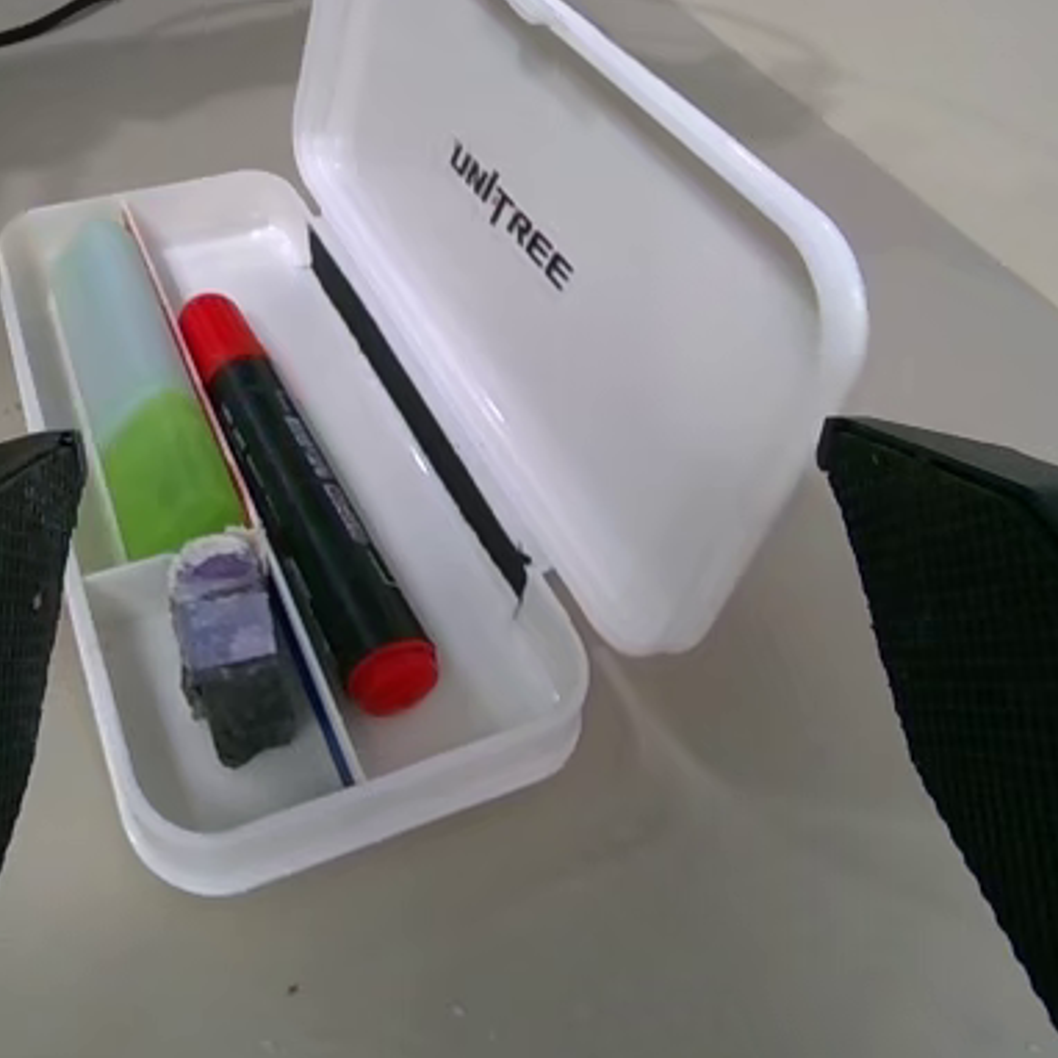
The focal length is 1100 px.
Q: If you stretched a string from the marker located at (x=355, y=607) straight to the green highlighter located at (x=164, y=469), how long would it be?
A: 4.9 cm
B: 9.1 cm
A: A
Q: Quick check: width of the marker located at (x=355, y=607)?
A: 1.6 cm
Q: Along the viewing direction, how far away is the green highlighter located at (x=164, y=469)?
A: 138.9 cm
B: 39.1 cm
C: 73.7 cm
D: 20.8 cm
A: D
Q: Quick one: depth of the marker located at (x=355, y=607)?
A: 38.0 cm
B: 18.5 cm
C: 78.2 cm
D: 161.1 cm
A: B
